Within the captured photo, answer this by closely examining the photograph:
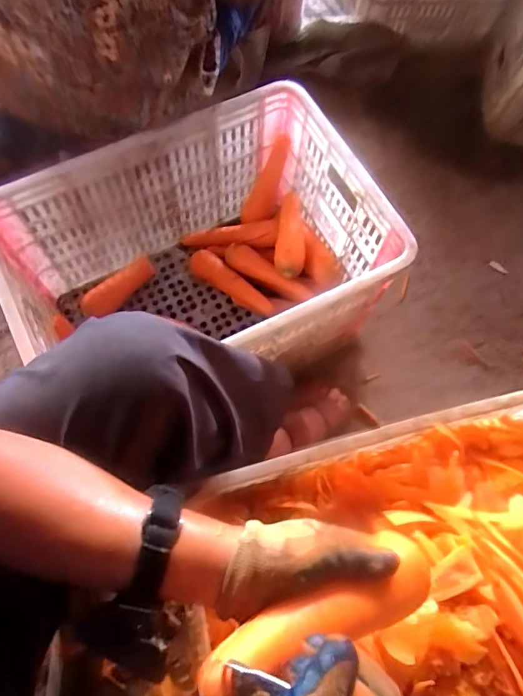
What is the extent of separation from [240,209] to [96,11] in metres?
0.468

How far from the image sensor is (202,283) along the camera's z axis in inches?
36.66

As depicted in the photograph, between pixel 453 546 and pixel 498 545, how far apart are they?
44 mm

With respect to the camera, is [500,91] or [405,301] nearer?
[405,301]

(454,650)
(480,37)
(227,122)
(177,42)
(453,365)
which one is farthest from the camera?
(480,37)

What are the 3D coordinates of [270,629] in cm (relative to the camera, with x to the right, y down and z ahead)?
(0.6, 19.8, 34.9)

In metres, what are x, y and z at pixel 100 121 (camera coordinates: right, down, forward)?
(-0.230, -0.323, 0.682)

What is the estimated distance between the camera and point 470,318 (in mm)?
964

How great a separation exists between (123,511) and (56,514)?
1.80 inches

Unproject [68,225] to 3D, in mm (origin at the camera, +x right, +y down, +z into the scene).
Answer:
(-312, -199, 776)

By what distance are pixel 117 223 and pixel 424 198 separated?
0.650m

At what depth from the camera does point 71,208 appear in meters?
0.749

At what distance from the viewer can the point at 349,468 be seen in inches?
24.24

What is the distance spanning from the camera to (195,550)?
354 mm

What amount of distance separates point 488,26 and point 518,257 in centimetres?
60.0

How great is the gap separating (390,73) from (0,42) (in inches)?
35.03

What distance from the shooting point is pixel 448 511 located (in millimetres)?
554

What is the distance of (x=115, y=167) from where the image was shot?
70.4cm

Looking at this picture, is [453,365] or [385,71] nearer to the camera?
[453,365]

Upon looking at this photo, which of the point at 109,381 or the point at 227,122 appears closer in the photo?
the point at 109,381

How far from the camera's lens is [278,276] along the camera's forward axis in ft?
2.895

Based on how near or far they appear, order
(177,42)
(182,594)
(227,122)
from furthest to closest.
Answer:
(227,122) > (177,42) > (182,594)

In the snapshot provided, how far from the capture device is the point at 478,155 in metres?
1.091
